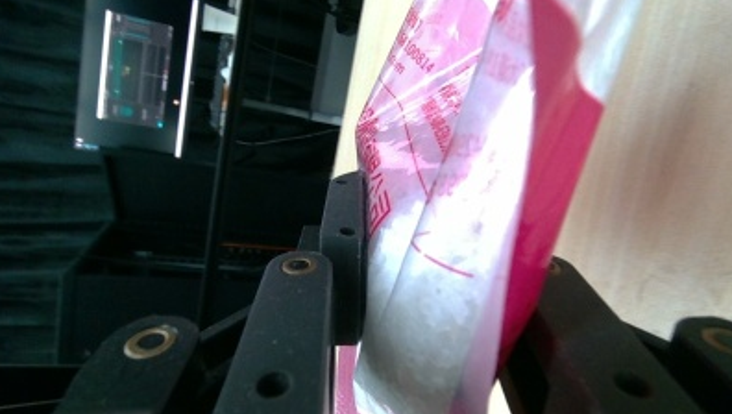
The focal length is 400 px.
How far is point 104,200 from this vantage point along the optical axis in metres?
2.038

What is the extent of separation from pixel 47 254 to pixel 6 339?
500 millimetres

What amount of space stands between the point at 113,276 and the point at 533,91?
1.804 metres

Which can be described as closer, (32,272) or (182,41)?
(182,41)

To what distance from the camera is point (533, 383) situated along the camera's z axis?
0.065 meters

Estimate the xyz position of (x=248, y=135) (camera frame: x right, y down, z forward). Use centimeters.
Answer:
(-50.7, -30.8, 174.3)

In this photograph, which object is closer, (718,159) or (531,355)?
(531,355)

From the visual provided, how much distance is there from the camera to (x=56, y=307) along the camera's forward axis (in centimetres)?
209.6

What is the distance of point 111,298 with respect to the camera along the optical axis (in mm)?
1552

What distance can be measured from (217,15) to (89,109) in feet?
2.307

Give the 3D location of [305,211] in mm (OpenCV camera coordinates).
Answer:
(-273, 21, 1838)

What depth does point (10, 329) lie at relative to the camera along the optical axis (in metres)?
2.064

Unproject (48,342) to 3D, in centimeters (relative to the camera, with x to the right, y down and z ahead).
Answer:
(-167.6, 71.9, 212.7)

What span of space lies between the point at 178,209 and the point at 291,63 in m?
0.869

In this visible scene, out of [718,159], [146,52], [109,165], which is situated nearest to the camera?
[718,159]

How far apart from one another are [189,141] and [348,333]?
5.952 feet

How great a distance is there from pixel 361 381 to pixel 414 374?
1.7 centimetres

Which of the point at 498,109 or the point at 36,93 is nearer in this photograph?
the point at 498,109

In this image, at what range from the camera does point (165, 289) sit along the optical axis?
159.8cm

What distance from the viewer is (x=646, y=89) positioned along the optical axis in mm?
162

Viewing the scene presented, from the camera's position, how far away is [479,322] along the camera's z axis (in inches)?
2.38

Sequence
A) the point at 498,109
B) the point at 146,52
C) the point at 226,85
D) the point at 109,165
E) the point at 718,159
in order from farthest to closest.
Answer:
the point at 109,165 > the point at 146,52 > the point at 226,85 > the point at 718,159 > the point at 498,109

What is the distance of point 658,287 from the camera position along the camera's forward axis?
150mm
